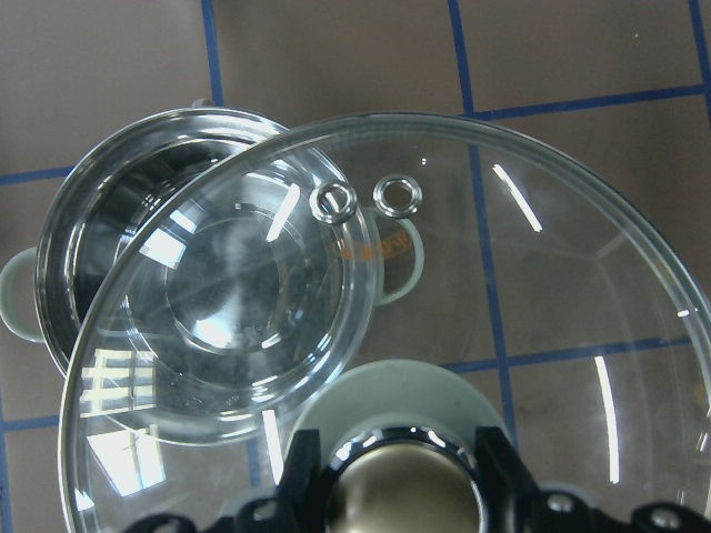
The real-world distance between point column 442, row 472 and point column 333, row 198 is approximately 126 mm.
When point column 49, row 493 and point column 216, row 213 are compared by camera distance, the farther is point column 49, row 493.
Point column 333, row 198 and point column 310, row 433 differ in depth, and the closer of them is point column 310, row 433.
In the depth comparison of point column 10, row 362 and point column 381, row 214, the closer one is point column 381, row 214.
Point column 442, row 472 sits 127 mm from the camera.
